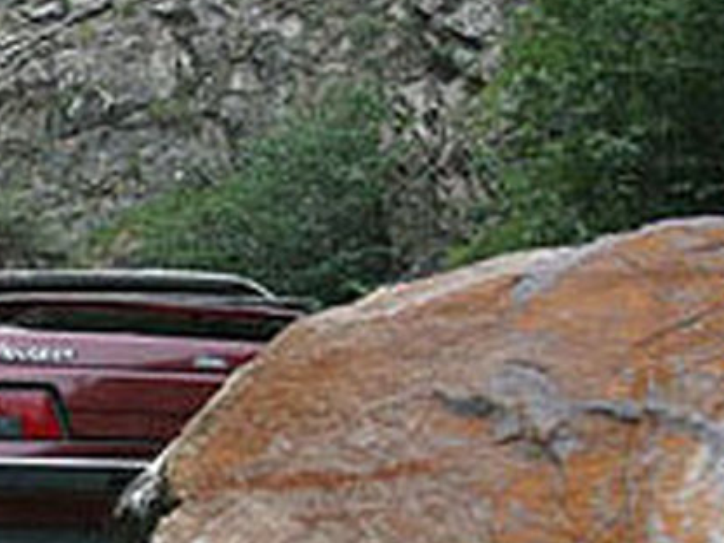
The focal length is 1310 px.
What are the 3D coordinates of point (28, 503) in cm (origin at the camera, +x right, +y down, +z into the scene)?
(-114, 80, 434)

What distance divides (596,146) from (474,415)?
9.25 meters

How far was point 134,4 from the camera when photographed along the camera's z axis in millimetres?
38383

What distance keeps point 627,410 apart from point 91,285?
3.06 meters

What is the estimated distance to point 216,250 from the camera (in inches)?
1042

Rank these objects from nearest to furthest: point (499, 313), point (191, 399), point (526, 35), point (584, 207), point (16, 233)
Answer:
point (499, 313) → point (191, 399) → point (584, 207) → point (526, 35) → point (16, 233)

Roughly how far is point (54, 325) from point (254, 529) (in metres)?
1.71

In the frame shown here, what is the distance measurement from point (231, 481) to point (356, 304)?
97 centimetres

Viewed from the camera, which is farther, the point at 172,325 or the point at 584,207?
the point at 584,207

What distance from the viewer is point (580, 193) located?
13.2 m

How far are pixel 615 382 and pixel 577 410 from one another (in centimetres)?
13

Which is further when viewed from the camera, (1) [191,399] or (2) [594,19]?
(2) [594,19]

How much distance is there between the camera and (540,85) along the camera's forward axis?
14.2 m

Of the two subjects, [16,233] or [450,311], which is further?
[16,233]

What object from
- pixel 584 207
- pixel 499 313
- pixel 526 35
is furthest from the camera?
pixel 526 35

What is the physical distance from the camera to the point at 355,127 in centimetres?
2595

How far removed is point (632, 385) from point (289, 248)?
21874 millimetres

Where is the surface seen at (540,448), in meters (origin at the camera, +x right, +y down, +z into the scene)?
(0.43, 0.44, 3.31)

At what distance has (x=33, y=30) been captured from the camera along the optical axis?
40.1 meters

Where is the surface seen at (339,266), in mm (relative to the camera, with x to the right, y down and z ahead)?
(-453, -86, 24302)

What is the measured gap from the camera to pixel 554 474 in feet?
10.6

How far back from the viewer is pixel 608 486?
3176 millimetres

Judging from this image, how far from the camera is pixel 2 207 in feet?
117
